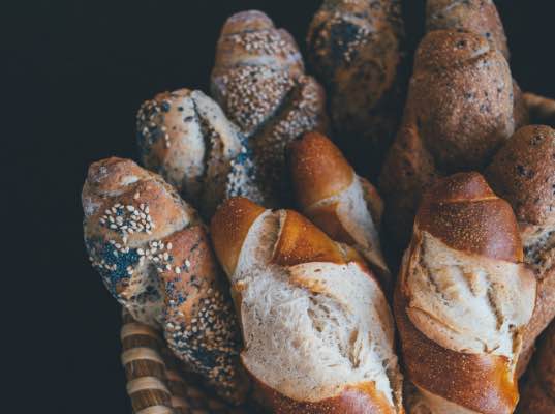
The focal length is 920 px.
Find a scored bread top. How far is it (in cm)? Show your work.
Position in the image: (307, 315)
Opposite edges: (233, 199), (373, 412)
Apparent size = √((373 - 233)² + (412 - 199)²) = 255 px
True size ≈ 12.6 cm
Distance = focal length · true size / apparent size = 920 · 12.6 / 255 = 45.5 cm
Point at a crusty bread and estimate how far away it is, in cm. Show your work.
Position in the image: (163, 268)
Opposite edges: (97, 163), (242, 398)
Apparent size = √((242 - 97)² + (398 - 163)²) = 276 px
True size ≈ 14.4 cm
Distance = focal length · true size / apparent size = 920 · 14.4 / 276 = 48.0 cm
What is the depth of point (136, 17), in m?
0.627
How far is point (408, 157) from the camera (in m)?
0.514
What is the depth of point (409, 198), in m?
0.519
